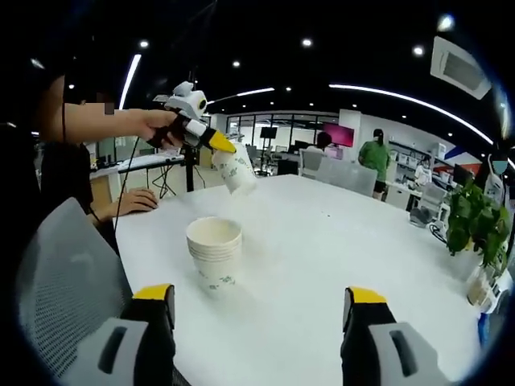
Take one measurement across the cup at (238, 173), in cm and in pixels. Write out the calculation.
True span ≈ 7.9 cm
Opposite edges: (228, 153), (248, 192)
Span in pixels = √((248 - 228)² + (192 - 153)²) = 44 px
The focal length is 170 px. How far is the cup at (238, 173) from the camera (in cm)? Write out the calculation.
Depth = focal length × true span / span in pixels = 170 × 7.9 / 44 = 30.5 cm
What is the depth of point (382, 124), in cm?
339.9
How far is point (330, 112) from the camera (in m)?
4.337
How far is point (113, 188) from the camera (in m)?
1.516
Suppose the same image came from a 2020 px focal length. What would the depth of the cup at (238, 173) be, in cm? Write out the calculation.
Depth = focal length × true span / span in pixels = 2020 × 7.9 / 44 = 362.7 cm
